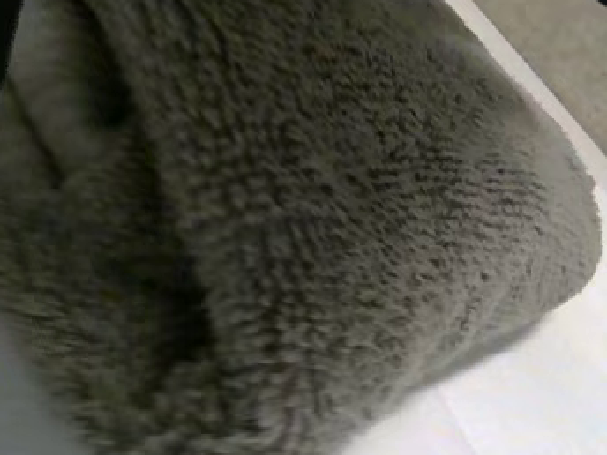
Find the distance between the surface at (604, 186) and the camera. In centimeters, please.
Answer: around 56cm
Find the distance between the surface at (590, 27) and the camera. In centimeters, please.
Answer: around 70cm
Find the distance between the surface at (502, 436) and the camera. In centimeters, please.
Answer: around 18cm
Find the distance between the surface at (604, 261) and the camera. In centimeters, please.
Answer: around 37cm
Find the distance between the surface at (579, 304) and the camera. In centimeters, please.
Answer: around 29cm
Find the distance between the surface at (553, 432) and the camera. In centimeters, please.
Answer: around 20cm
